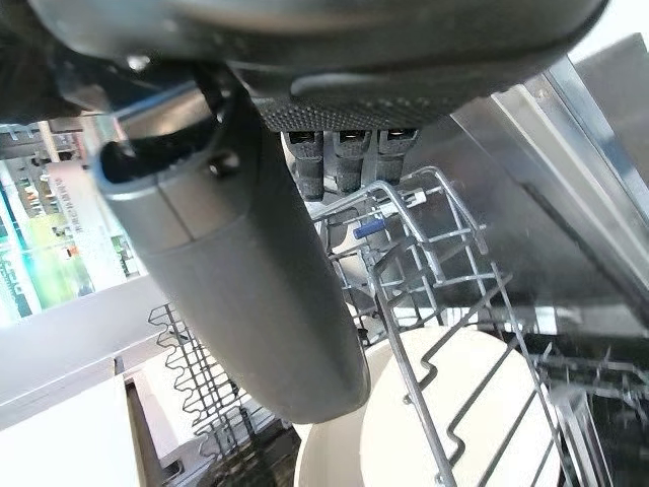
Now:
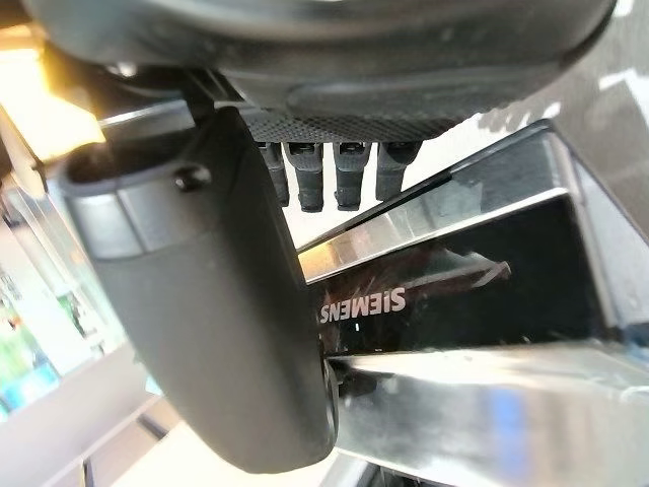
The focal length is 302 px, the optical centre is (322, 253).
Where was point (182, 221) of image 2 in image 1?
moved
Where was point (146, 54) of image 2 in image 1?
on the gripper
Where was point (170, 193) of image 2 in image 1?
moved
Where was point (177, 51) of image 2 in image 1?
on the gripper
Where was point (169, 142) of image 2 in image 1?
on the gripper
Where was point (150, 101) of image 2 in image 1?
moved
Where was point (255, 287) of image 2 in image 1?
on the gripper
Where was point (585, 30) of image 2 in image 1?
on the gripper
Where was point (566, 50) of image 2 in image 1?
on the gripper
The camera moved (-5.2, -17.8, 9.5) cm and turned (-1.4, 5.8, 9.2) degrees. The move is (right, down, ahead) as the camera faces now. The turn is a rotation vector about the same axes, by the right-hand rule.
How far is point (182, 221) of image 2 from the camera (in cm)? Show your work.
Match in image 1: it moved, so can't triangulate
Estimated depth ≈ 5.1 cm
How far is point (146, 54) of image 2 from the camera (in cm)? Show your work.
Match in image 1: it moves with the camera, so can't triangulate
Estimated depth ≈ 4.4 cm
